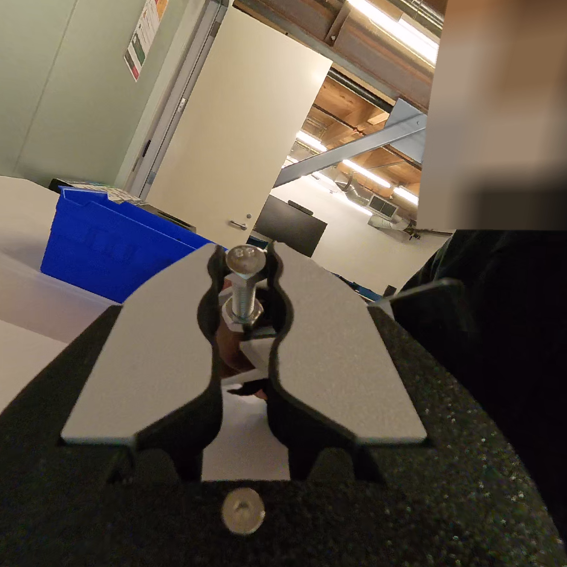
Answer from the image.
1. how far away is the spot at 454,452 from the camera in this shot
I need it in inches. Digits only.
2.6
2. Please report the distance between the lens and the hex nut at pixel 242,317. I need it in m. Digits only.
0.151
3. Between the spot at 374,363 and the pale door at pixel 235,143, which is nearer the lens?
spot at 374,363
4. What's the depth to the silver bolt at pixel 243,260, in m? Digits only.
0.127
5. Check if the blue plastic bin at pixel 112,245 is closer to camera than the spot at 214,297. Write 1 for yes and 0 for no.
0
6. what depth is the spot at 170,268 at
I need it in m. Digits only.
0.109
